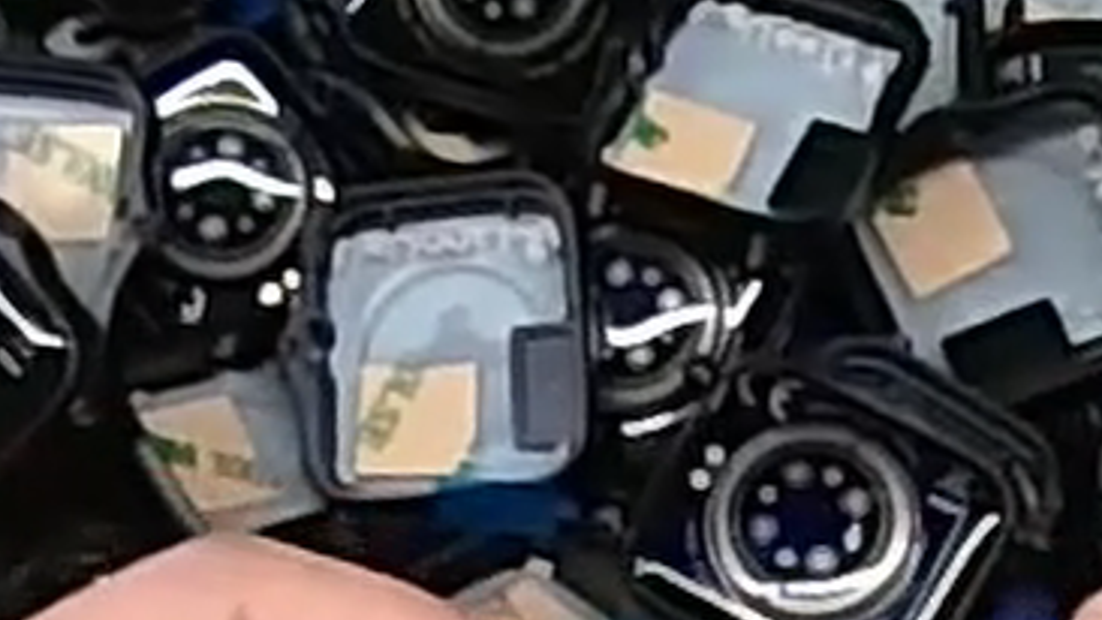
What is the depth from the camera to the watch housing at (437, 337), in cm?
29.7
